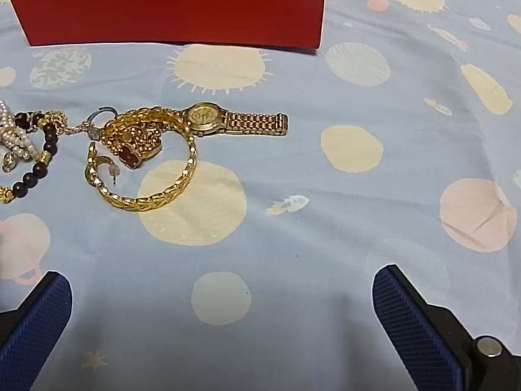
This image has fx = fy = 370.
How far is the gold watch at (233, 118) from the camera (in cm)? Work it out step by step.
Actual size ≈ 5.6 cm
Edges: (186, 119), (287, 118)
Apparent size = √((287 - 186)² + (119 - 118)²) = 101 px
Depth = focal length · actual size / apparent size = 370 · 5.6 / 101 = 20.5 cm
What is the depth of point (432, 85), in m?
0.22
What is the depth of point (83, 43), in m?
0.27
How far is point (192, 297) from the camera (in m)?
0.15
